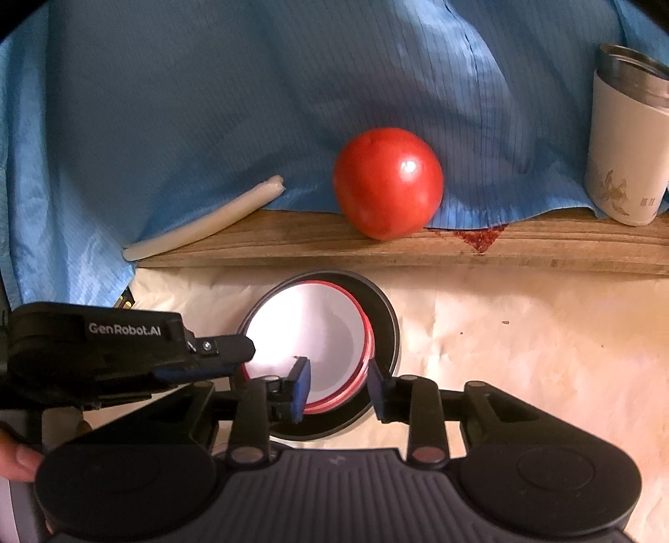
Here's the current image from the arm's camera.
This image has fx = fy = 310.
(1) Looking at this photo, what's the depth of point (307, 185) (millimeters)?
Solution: 259
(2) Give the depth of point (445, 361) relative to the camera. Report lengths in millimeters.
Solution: 209
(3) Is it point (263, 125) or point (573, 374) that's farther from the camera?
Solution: point (263, 125)
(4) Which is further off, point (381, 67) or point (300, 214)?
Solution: point (300, 214)
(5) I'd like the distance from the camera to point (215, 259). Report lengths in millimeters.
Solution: 275
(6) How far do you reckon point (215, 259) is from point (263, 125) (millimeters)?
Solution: 130
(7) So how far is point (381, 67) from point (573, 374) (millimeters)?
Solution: 231
